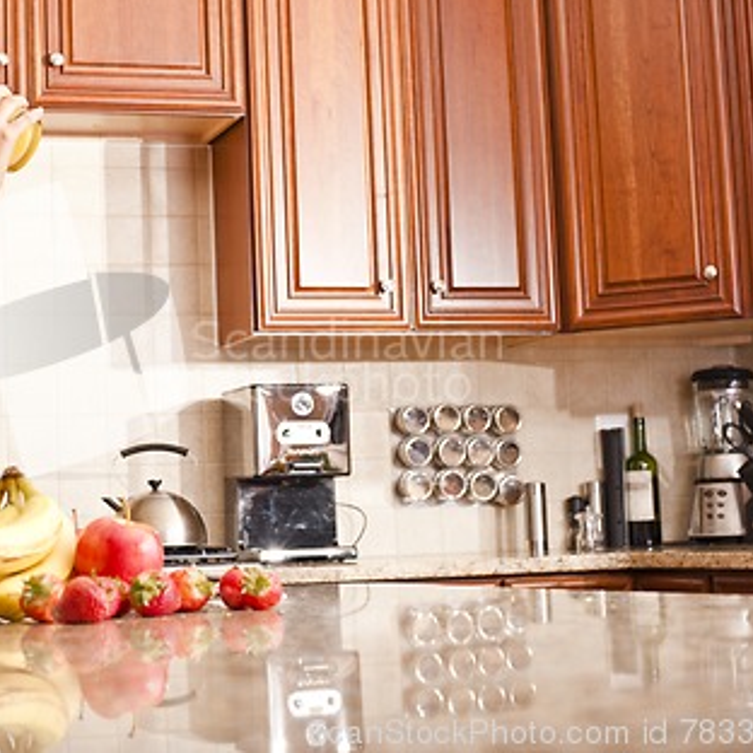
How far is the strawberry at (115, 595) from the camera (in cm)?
126.4
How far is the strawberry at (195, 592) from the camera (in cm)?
131.8
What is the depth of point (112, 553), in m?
1.326
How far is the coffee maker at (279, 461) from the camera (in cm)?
349.8
